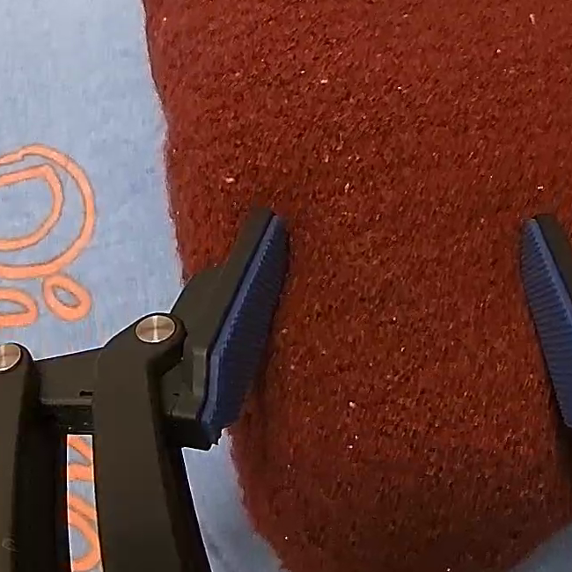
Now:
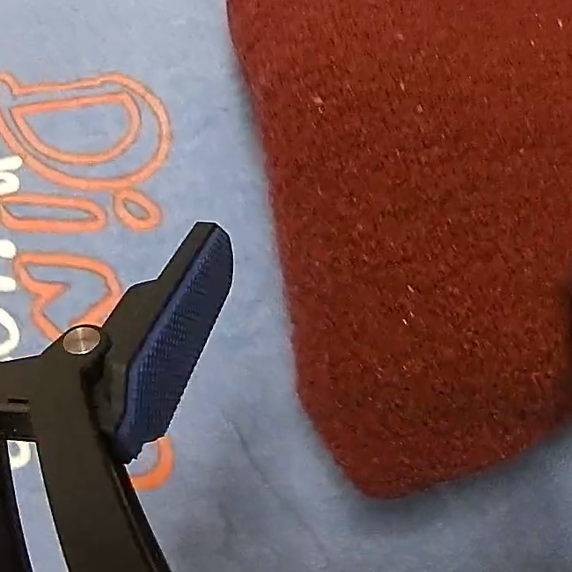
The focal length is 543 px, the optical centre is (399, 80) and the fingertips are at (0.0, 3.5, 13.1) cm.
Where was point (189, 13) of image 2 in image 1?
[110, 69]
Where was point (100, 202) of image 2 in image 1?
[30, 292]
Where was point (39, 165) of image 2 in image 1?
out of view
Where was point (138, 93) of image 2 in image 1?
[60, 164]
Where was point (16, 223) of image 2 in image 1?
out of view
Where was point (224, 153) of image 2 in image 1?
[153, 222]
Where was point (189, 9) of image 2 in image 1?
[110, 64]
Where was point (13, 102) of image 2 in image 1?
out of view
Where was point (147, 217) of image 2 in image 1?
[78, 305]
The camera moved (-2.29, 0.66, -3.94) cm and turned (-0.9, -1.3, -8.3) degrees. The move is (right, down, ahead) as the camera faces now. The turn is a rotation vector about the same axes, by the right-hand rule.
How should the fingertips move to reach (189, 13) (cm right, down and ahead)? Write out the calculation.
Same point in image 1: (110, 69)
Lens distortion: too large to triangulate
Estimated depth ≈ 31.5 cm
Right of the camera ≈ -12.9 cm
Down from the camera ≈ -4.1 cm
Offset = (right, down, depth) − fingertips = (-12.9, -4.1, 31.5) − (0.0, 3.5, 13.1) = (-12.9, -7.6, 18.4) cm
Between the fingers? no
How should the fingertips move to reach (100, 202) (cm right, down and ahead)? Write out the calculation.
Same point in image 1: (30, 292)
Lens distortion: too large to triangulate
Estimated depth ≈ 22.1 cm
Right of the camera ≈ -14.0 cm
Down from the camera ≈ 5.7 cm
Offset = (right, down, depth) − fingertips = (-14.0, 5.7, 22.1) − (0.0, 3.5, 13.1) = (-14.0, 2.2, 9.0) cm
Between the fingers? no
